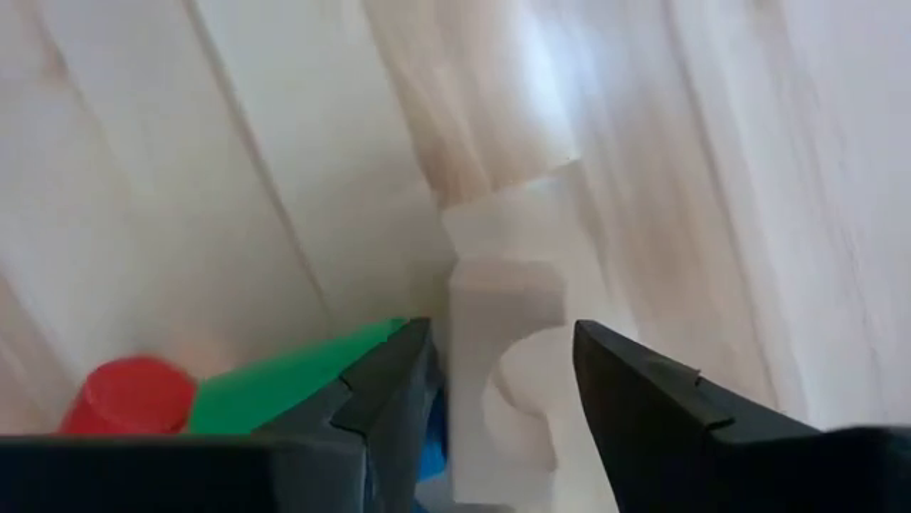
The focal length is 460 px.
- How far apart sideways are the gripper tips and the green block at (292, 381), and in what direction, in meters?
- left by 0.057 m
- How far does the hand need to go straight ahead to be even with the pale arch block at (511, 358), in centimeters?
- 0.8 cm
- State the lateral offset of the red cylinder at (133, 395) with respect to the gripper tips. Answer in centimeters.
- left by 10.7 cm
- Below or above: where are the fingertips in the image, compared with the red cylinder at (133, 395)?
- above
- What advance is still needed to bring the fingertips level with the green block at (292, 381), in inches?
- 0.4 in
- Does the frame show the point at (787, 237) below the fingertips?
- no
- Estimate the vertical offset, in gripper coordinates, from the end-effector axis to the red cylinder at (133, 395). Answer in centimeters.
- down by 2.8 cm
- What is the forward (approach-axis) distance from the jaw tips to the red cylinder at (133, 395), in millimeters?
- 15 mm
